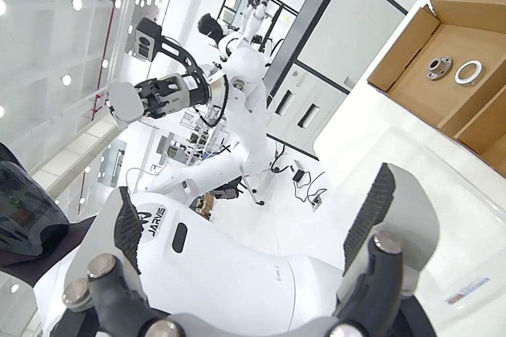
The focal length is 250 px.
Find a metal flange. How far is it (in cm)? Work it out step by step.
Pixel: (438, 67)
Edges: (429, 77), (449, 57)
Apparent size = √((449 − 429)² + (77 − 57)²) = 28 px
Physical size ≈ 5.7 cm
Distance = focal length × physical size ÷ apparent size = 250 × 5.7 ÷ 28 = 50.9 cm
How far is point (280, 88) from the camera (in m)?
1.024
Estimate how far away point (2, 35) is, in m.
2.742
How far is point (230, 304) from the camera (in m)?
0.431
